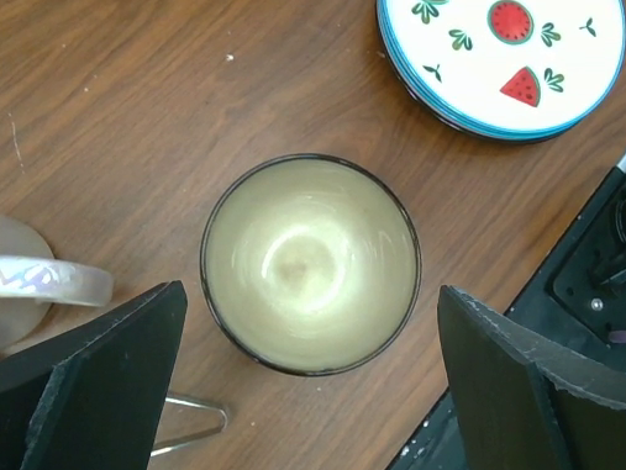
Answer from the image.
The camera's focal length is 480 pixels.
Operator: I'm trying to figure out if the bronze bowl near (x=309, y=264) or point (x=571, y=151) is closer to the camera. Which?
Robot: The bronze bowl near (x=309, y=264).
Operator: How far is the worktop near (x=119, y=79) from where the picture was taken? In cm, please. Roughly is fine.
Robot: 35 centimetres.
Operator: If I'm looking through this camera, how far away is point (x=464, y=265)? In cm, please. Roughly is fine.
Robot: 36 centimetres.
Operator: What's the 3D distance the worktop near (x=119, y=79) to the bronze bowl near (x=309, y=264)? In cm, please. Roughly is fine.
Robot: 19 centimetres.
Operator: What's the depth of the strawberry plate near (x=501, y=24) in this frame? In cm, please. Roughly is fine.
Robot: 37 centimetres.
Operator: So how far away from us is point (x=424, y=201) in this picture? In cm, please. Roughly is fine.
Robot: 37 centimetres.
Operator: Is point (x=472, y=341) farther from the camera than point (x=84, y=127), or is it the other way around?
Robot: Point (x=84, y=127).
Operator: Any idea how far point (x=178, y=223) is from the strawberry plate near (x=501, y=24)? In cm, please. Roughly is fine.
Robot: 29 centimetres.
